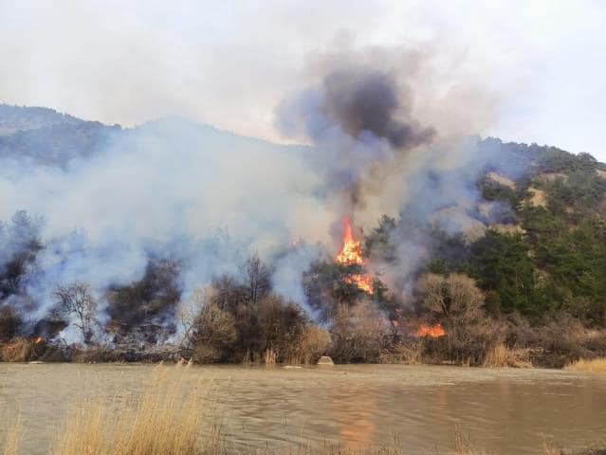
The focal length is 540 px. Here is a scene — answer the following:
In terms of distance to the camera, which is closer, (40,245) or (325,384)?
(325,384)

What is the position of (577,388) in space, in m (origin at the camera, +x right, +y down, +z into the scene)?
(11.85, 6.95, 23.30)

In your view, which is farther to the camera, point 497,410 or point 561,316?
point 561,316

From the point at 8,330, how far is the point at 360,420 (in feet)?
95.7

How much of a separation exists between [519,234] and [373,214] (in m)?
16.1

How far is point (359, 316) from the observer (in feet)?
133

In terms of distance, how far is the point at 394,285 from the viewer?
2072 inches

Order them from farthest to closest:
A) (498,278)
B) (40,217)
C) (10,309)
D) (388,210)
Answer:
1. (388,210)
2. (498,278)
3. (40,217)
4. (10,309)

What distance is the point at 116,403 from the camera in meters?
14.1

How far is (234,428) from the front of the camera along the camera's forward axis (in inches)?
458

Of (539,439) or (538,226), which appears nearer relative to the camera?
(539,439)

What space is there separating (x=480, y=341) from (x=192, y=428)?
3480 centimetres

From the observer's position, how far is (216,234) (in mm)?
48469

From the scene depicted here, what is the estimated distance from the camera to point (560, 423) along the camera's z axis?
45.4ft

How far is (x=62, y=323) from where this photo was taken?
35.1 m

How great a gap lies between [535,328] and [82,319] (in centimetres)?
3511

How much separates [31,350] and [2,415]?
77.0ft

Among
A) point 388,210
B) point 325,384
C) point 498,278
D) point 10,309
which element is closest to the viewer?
point 325,384

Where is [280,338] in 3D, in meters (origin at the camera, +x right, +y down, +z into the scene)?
(-1.51, 7.39, 35.72)

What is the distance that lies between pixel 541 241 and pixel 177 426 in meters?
73.7

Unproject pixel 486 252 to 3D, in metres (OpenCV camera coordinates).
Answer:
(18.14, 2.49, 53.41)

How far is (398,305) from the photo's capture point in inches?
1842

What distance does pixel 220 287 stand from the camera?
3741 centimetres
